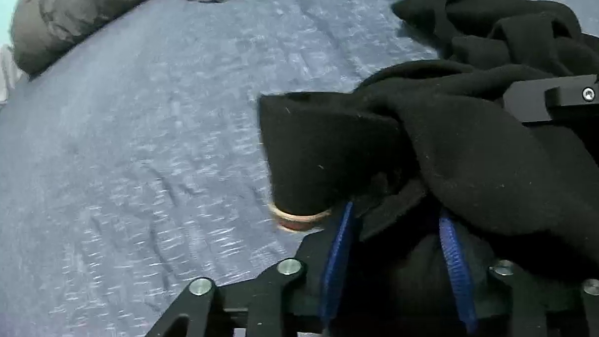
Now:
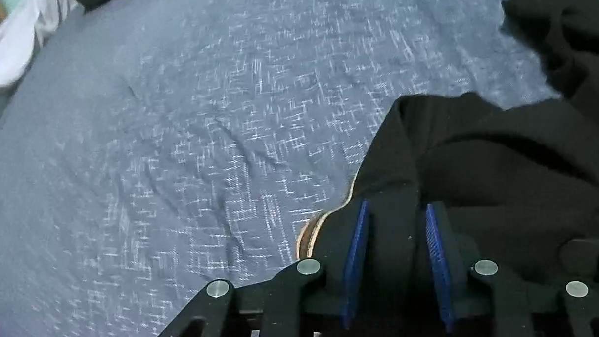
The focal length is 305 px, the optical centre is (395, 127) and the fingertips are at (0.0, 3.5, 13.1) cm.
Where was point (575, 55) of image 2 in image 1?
[457, 38]
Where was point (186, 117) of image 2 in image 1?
[121, 164]
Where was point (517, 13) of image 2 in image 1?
[406, 13]
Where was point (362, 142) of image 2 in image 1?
[264, 160]
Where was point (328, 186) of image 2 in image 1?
[238, 204]
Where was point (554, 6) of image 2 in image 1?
out of view
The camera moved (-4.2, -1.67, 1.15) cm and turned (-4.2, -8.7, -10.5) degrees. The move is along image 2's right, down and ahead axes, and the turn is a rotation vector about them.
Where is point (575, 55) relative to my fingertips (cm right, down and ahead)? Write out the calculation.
In image 1: (457, 38)
Lens distortion: too large to triangulate
Estimated depth ≈ 19.2 cm
Right of the camera ≈ 13.3 cm
Down from the camera ≈ -5.3 cm
From the fingertips = (right, down, depth) - fingertips = (13.3, -5.3, 19.2) - (0.0, 3.5, 13.1) = (13.3, -8.8, 6.1) cm
Between the fingers? no
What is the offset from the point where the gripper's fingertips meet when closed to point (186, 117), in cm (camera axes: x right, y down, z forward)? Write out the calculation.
In image 1: (121, 164)
Lens distortion: too large to triangulate
Estimated depth ≈ 22.5 cm
Right of the camera ≈ -18.6 cm
Down from the camera ≈ -0.9 cm
From the fingertips = (right, down, depth) - fingertips = (-18.6, -0.9, 22.5) - (0.0, 3.5, 13.1) = (-18.6, -4.4, 9.4) cm
Between the fingers? no
